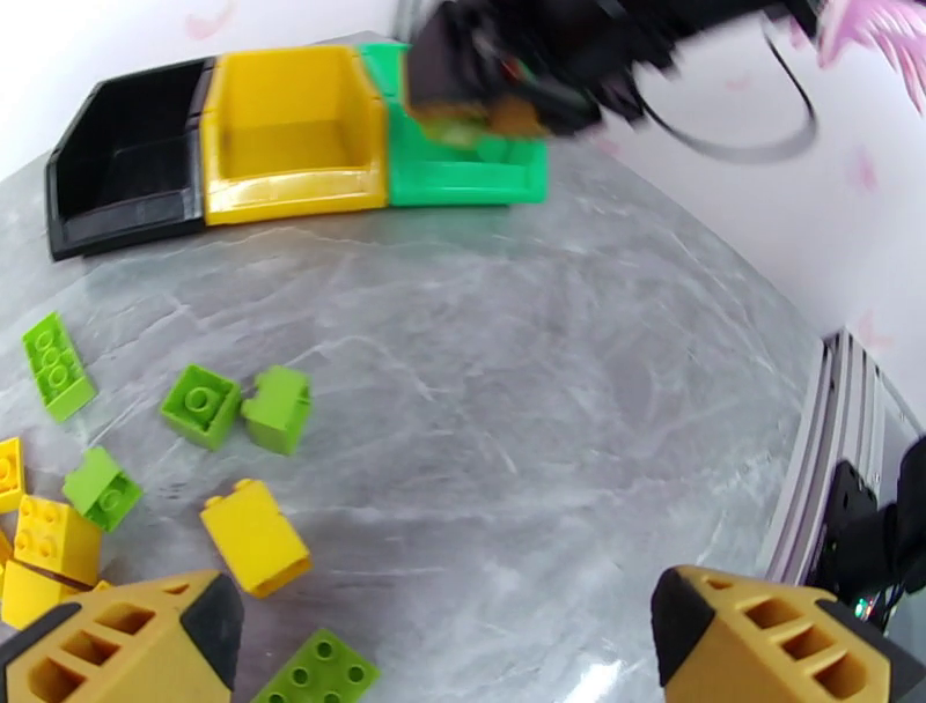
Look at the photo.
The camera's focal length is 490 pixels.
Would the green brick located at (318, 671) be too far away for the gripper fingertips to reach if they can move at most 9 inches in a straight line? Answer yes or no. no
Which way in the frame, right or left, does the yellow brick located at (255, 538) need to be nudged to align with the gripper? right
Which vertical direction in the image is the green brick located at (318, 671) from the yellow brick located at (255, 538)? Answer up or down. down
